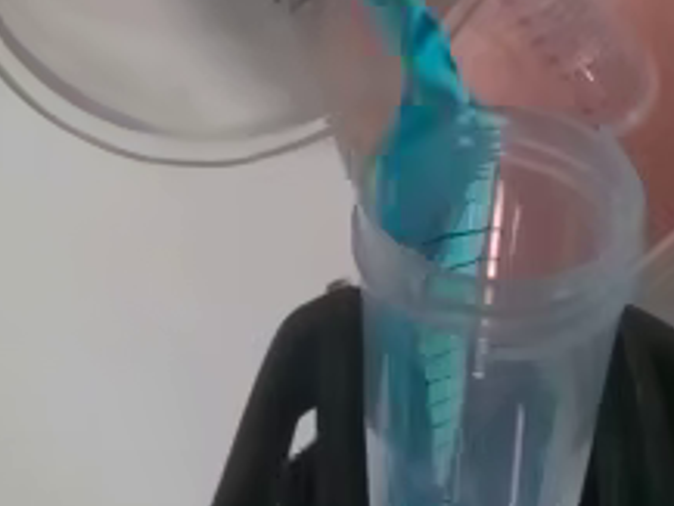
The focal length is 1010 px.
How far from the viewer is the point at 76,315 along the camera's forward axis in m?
0.285

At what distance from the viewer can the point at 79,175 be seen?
258mm

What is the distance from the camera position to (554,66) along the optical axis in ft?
0.997

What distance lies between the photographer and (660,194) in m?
0.303

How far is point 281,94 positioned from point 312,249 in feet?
0.209

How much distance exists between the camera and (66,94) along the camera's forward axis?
243 millimetres

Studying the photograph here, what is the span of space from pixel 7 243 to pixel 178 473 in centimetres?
13.5

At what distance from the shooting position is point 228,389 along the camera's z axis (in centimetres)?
34.9

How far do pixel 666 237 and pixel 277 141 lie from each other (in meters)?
0.118

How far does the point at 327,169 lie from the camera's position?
1.020 feet

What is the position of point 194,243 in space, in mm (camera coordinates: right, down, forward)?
(-41, -2, 295)

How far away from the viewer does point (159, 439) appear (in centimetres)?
34.4

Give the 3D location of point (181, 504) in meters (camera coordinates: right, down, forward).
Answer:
(-0.058, 0.095, 0.376)

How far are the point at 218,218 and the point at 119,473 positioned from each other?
0.342 feet

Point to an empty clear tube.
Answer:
(573, 23)
